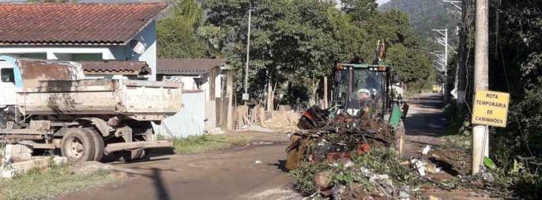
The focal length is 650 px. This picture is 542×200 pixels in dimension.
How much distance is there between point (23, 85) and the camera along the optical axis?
647 inches

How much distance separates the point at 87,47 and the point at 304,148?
11471 mm

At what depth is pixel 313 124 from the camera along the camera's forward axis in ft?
50.8

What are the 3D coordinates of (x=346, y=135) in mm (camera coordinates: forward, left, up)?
(13781, -1603, -753)

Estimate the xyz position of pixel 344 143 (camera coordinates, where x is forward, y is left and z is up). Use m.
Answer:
(13.66, -1.55, -0.93)

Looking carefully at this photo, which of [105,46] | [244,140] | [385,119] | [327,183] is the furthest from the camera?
[244,140]

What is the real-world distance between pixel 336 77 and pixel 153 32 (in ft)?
36.3

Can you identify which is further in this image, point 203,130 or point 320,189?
point 203,130

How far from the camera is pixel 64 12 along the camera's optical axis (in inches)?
1003

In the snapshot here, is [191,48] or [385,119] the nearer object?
[385,119]

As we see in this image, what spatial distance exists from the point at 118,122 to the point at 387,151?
686cm

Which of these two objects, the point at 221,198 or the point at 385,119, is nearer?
the point at 221,198

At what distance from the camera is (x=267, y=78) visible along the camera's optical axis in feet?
126

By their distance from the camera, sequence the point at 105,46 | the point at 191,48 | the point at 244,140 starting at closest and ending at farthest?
1. the point at 105,46
2. the point at 244,140
3. the point at 191,48

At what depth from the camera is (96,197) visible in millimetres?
11633

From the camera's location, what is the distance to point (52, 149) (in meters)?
16.6

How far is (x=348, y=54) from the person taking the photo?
48344 mm

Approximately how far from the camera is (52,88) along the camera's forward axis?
15867 millimetres

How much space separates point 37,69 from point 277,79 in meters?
22.1

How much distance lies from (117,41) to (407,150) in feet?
34.4

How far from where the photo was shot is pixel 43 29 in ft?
76.4

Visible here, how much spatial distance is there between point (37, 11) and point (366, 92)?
14.8 metres

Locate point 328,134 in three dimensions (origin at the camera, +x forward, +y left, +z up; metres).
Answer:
(13.95, -1.24, -0.75)
